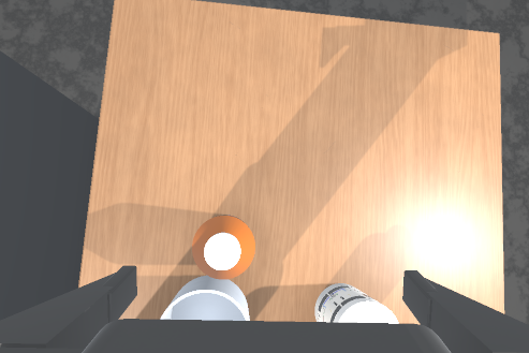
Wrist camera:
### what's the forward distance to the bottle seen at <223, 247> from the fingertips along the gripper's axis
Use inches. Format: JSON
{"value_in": 6.2}

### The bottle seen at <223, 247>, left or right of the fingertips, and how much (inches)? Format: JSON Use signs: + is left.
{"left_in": 1.5}

